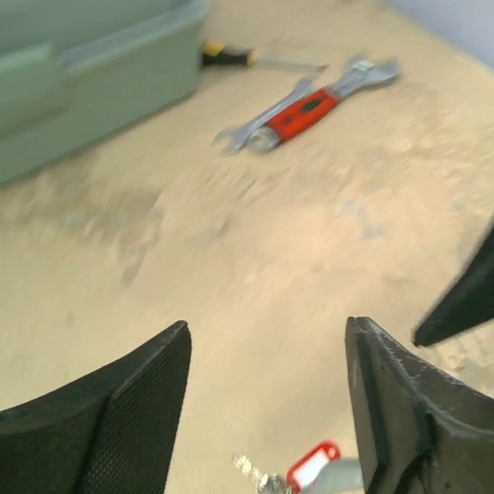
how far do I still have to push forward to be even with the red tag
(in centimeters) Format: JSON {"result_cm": 3.4}
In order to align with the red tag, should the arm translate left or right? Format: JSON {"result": "right"}
